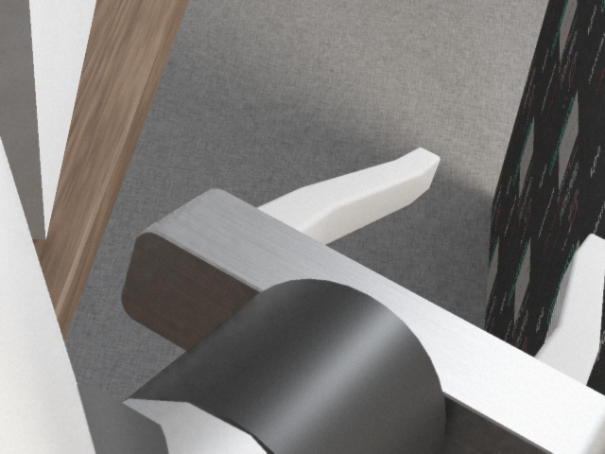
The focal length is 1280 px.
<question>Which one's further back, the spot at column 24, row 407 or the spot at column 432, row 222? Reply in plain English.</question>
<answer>The spot at column 432, row 222 is the farther one.</answer>
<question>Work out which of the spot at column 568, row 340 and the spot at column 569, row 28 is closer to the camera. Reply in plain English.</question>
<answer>The spot at column 568, row 340 is closest.</answer>
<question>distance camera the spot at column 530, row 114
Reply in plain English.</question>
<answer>Maybe 139.6 centimetres.</answer>
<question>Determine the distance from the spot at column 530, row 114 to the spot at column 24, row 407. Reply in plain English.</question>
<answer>122.9 centimetres</answer>
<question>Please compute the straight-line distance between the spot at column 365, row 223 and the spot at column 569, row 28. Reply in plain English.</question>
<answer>Somewhere around 82.8 centimetres.</answer>
